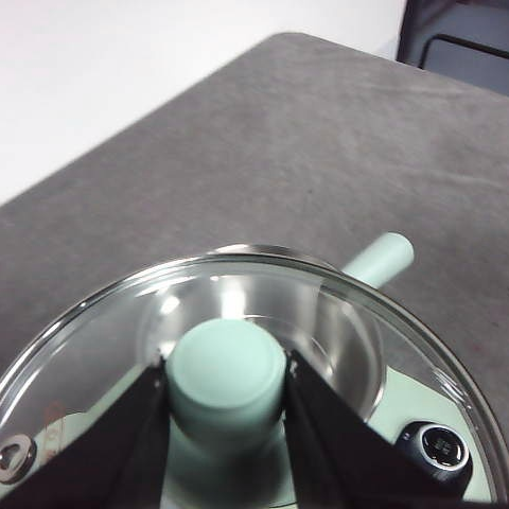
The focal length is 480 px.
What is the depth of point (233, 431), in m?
0.11
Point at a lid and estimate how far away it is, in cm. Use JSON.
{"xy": [106, 339], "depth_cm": 18.2}
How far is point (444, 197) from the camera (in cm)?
59.6
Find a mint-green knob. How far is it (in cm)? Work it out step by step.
Location: (226, 365)
Edges: (226, 319), (226, 454)
Span in pixels = 454 - 319 = 135 px
Physical span ≈ 3.2 cm
Distance from the camera = focal length × physical span / span in pixels = 480 × 3.2 / 135 = 11.4 cm
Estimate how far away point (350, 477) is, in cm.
7.1
